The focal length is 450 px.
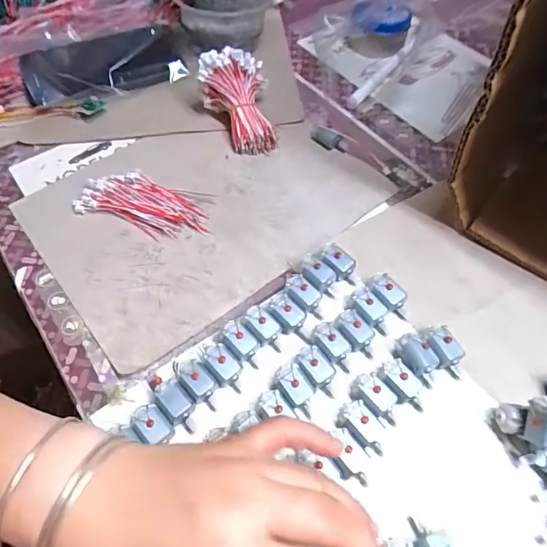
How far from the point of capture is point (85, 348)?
32.6cm

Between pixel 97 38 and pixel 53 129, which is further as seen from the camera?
pixel 97 38

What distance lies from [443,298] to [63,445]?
10.66 inches

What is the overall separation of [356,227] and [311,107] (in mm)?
157

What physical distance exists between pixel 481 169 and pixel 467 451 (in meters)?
0.220

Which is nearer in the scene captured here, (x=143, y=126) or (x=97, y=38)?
(x=143, y=126)

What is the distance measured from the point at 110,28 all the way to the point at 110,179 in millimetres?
224

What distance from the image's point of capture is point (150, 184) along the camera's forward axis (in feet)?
1.326

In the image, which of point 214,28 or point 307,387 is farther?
point 214,28

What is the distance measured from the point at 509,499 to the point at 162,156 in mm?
385

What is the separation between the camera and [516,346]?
32.9 centimetres

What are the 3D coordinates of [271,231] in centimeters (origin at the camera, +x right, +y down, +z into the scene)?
(-0.2, -3.6, 38.4)

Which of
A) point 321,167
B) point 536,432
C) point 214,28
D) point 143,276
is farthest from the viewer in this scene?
point 214,28

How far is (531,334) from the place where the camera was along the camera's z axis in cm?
33.2

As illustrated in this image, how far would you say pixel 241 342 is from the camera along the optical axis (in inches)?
12.32

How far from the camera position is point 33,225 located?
387 mm

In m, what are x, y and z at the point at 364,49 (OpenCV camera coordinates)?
(0.100, -0.246, 0.499)

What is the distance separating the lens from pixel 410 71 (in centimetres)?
48.1

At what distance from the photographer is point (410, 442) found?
29.3 cm

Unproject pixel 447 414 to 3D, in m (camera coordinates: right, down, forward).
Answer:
(0.115, 0.093, 0.301)

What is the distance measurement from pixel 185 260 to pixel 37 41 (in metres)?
0.332

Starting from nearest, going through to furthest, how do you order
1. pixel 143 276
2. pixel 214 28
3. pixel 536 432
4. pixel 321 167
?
pixel 536 432 → pixel 143 276 → pixel 321 167 → pixel 214 28

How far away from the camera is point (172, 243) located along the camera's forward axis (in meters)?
0.378
